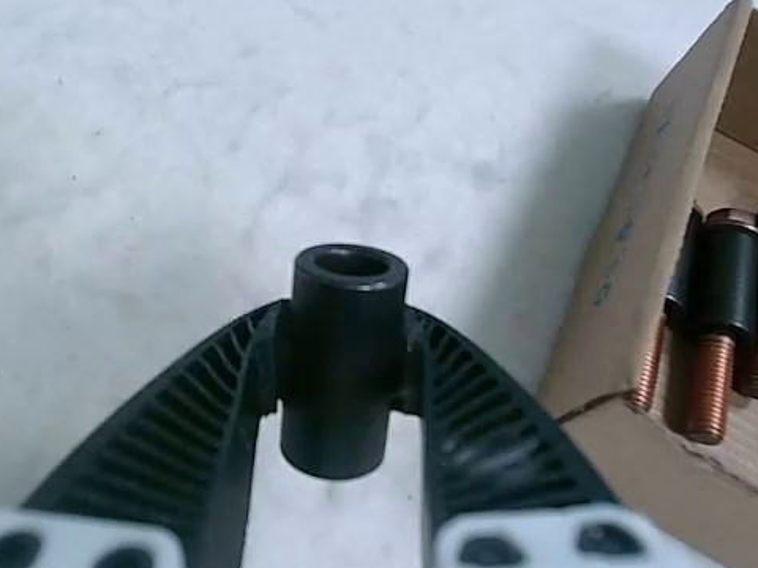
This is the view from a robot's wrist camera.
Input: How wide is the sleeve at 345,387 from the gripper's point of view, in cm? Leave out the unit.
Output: 2.0
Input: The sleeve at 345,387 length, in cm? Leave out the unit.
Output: 4.2
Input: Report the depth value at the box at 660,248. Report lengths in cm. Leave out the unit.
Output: 17.4
